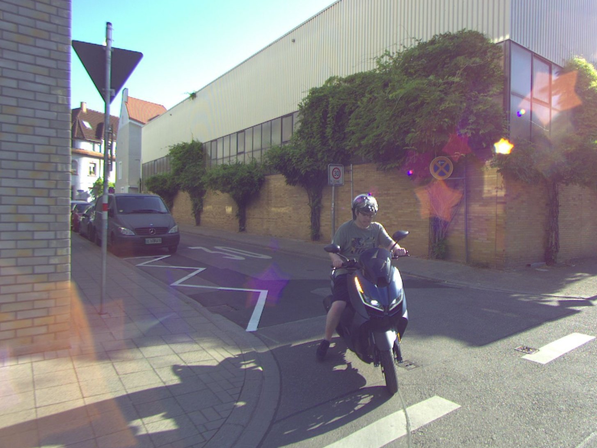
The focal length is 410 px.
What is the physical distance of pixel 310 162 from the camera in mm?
14705

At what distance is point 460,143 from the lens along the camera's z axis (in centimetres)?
1025

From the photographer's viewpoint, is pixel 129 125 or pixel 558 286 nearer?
pixel 558 286

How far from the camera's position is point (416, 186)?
11937mm

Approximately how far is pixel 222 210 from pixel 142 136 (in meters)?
20.1

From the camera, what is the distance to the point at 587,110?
1154 centimetres

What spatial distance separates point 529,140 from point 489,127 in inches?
57.8

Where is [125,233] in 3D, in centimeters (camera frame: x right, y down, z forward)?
(-503, 25, 1224)

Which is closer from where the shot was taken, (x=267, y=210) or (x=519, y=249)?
(x=519, y=249)

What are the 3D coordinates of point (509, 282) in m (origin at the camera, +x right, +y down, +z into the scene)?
(4.48, 1.20, 8.44)

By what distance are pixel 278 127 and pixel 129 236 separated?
29.0 feet

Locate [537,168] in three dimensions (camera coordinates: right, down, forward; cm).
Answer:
(581, -129, 955)

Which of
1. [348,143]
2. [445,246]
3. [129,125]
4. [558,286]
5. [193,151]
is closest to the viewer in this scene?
[558,286]

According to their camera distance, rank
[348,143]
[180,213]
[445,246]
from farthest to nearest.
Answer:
[180,213] → [348,143] → [445,246]

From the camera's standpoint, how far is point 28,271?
13.4 feet

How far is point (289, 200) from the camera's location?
17909 mm

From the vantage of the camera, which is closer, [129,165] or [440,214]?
[440,214]

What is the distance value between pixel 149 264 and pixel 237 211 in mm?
11057

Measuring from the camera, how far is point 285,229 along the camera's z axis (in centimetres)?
1818

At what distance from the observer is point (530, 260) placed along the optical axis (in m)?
10.4

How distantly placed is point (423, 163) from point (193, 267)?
6724mm

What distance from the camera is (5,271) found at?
397 centimetres

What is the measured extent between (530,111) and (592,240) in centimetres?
529
